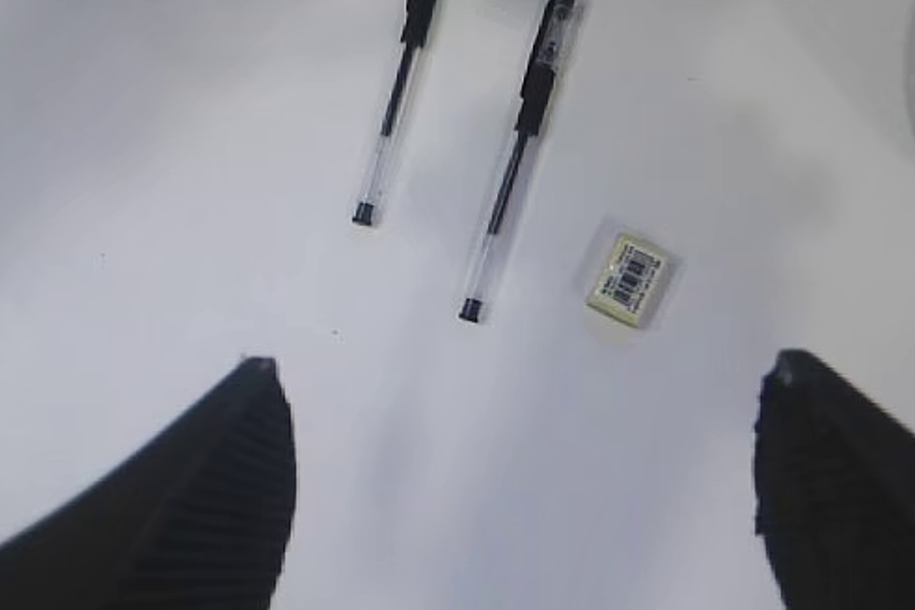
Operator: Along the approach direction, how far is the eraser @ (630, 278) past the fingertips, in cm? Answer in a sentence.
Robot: Moving straight along its axis, the tool tip reaches the level of the eraser @ (630, 278) after 21.2 centimetres.
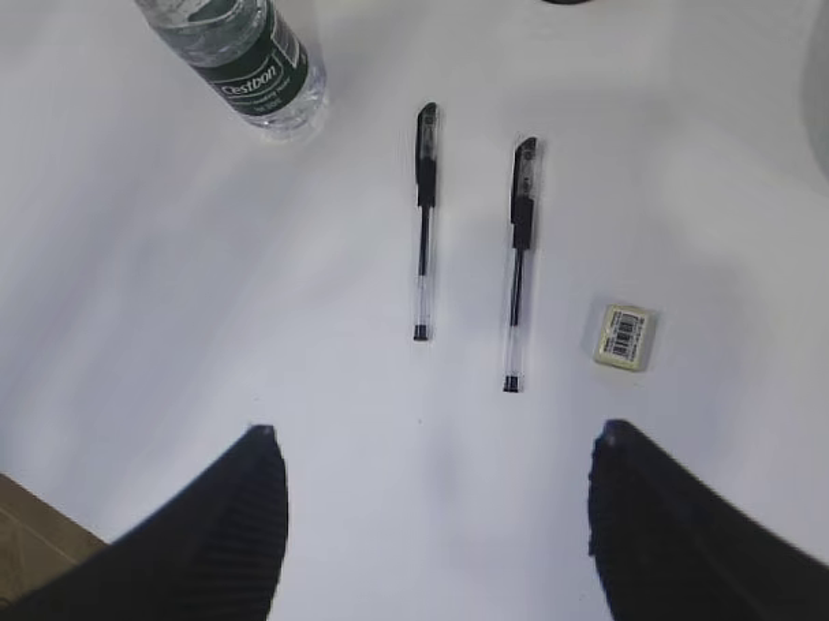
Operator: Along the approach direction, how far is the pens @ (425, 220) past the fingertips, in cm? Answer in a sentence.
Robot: Moving straight along its axis, the tool tip reaches the level of the pens @ (425, 220) after 28.8 centimetres.
